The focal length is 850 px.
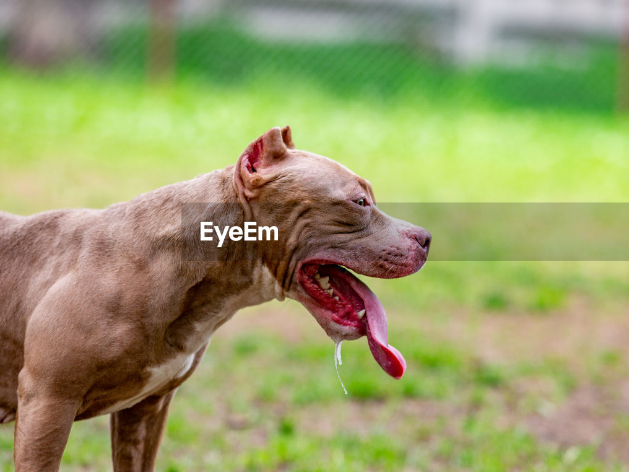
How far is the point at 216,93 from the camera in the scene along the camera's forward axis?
37.1 ft

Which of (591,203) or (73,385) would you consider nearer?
(73,385)

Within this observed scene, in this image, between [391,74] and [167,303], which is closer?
[167,303]

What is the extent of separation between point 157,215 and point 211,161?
18.9 ft

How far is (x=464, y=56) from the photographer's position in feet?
46.2

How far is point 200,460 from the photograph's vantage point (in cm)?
428

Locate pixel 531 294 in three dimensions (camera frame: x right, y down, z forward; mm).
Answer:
(1762, 475, 6920)

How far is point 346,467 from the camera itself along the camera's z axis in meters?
4.28

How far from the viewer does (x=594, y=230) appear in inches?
341

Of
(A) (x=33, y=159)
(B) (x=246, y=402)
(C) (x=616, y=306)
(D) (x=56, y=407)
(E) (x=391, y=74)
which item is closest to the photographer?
(D) (x=56, y=407)

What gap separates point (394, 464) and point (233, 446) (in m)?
0.85

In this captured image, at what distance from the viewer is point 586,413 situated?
5.29 meters

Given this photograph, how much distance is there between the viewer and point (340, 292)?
2.88 meters

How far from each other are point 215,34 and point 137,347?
33.0ft

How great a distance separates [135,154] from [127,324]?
6251mm

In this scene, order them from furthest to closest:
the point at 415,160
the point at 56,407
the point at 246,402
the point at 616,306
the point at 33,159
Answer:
the point at 415,160, the point at 33,159, the point at 616,306, the point at 246,402, the point at 56,407

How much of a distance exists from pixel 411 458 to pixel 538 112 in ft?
34.1

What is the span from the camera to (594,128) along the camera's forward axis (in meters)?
12.8

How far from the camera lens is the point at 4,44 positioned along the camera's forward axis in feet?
39.8

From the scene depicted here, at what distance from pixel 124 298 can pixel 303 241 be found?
0.60m

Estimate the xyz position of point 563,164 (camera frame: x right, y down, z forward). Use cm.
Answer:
(309, -89, 1056)

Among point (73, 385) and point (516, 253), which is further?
point (516, 253)

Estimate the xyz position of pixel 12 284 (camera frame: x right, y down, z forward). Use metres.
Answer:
(-1.02, 0.16, 2.86)
